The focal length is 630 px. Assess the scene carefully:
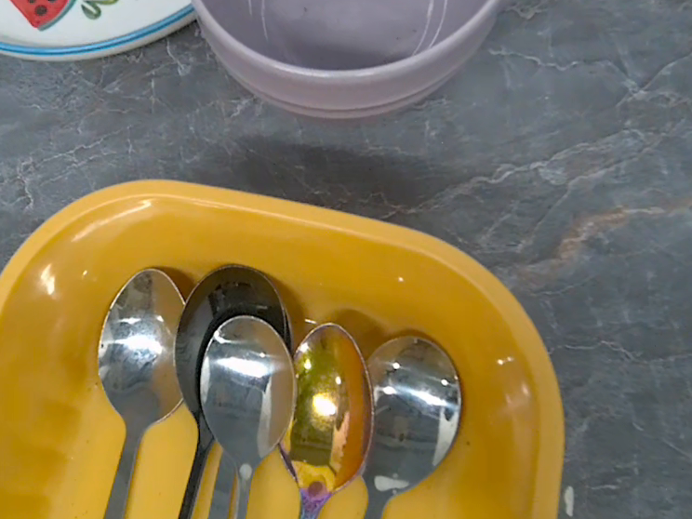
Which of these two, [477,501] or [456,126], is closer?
[477,501]

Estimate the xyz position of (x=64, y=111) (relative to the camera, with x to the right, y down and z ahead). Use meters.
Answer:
(-0.128, -0.063, 0.270)

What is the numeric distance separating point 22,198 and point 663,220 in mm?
258

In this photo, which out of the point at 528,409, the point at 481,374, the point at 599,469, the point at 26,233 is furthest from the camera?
the point at 26,233

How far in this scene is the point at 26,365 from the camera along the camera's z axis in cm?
18.8

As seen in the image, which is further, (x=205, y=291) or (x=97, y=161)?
(x=97, y=161)

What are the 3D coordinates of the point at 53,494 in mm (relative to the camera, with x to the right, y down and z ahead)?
(-106, 79, 209)

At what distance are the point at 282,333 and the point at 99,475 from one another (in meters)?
0.086

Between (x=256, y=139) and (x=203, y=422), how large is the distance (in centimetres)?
11.4

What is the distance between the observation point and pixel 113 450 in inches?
8.65

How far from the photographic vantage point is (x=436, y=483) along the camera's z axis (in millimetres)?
218

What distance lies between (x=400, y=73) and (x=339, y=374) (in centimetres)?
9.2

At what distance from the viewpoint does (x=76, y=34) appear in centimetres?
26.9

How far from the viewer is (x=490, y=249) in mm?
251

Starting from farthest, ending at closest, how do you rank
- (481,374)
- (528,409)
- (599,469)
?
1. (599,469)
2. (481,374)
3. (528,409)

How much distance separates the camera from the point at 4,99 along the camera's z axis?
272 millimetres

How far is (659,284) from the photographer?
24.7 centimetres

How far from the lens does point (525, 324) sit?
0.568 ft

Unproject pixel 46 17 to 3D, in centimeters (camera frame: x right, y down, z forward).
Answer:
(-13.8, -10.4, 27.5)

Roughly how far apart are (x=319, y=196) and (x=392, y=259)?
0.079 m

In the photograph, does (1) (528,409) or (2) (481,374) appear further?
(2) (481,374)

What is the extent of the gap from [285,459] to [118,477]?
0.205ft

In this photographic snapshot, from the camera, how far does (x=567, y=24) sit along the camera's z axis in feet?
0.926
